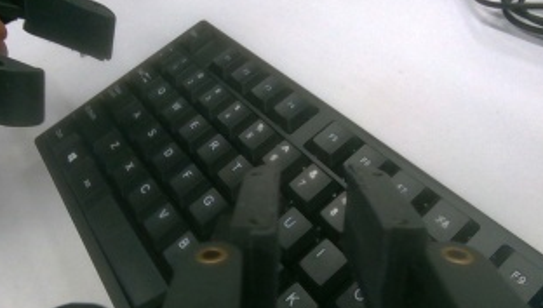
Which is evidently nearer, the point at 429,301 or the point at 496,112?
the point at 429,301

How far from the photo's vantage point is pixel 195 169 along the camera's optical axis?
0.175 meters

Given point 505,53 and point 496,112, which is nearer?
point 496,112

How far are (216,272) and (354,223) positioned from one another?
0.043 meters

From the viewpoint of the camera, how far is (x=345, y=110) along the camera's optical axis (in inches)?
7.99

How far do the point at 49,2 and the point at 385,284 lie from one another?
0.184 m

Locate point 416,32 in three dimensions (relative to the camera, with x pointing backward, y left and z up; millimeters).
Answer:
(-226, -87, 73)

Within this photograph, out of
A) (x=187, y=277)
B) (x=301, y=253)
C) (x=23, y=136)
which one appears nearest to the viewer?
(x=187, y=277)

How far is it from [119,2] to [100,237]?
0.768 feet

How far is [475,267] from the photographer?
0.215 ft

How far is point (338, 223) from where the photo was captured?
0.142m

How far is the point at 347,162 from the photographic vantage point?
156 mm

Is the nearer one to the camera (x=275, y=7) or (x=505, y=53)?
(x=505, y=53)

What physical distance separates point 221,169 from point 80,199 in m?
0.073

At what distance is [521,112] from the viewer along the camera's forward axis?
0.178m

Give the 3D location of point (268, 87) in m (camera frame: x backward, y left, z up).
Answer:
(-0.193, 0.001, 0.033)

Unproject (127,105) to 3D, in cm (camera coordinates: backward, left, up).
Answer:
(-21.5, 8.0, 2.7)

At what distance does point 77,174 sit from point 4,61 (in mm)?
81

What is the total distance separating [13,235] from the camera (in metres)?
0.202

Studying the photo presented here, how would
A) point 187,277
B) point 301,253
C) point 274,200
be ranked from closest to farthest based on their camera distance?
1. point 187,277
2. point 274,200
3. point 301,253

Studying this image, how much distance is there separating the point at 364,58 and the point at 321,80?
1.17 inches

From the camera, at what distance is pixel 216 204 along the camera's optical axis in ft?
0.528

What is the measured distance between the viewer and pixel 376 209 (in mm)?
80
